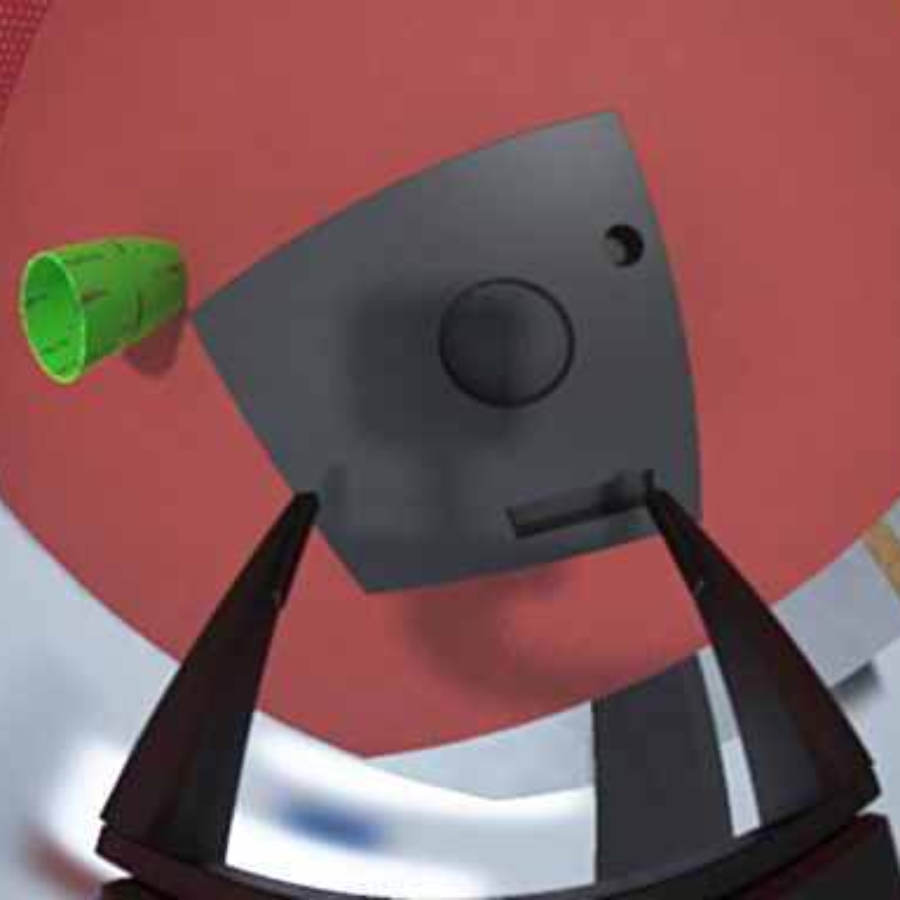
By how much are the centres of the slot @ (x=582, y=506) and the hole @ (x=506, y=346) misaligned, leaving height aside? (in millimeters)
64 mm
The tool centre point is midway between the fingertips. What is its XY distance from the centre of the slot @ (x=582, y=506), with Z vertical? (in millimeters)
41 mm
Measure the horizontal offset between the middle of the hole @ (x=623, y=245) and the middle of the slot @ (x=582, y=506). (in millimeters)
87 mm
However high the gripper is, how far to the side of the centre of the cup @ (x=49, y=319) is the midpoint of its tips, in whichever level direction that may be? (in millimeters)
189 mm
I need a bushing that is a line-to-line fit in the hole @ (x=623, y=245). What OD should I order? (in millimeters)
12 mm
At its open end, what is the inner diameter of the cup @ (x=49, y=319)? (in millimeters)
55 mm
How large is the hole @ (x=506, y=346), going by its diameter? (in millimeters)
40 mm
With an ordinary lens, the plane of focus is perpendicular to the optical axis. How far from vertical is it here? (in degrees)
58 deg
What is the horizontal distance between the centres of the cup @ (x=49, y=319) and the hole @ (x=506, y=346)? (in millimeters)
184 mm
